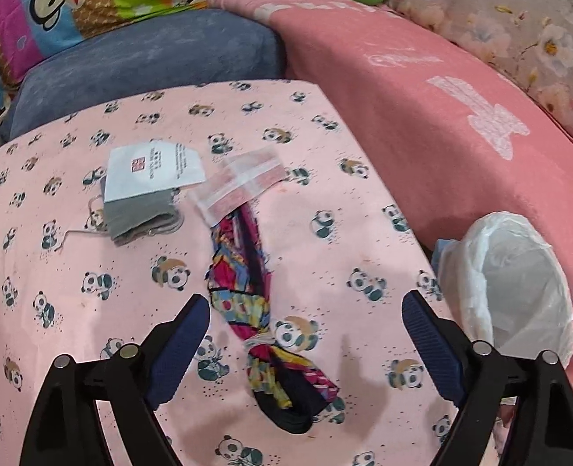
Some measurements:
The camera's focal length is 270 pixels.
Operator: In the actual world, the white printed card @ x=154, y=171 is how far from the long multicoloured fabric strip @ x=241, y=280, in mm?
Robot: 148
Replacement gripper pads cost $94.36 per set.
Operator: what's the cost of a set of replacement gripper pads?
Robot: $94.36
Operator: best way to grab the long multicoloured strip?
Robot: pinch it gently near the middle
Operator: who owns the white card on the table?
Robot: can't tell from the photo
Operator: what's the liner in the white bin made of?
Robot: It looks like thin white plastic.
Operator: Which is closer to where the photo was taken from, the white printed card @ x=154, y=171 or the blue cushion @ x=149, y=61?
Robot: white printed card
Operator: how far is the folded grey cloth @ x=141, y=219 from the pink blanket @ x=455, y=109 in real life
Give it in mm.
Robot: 476
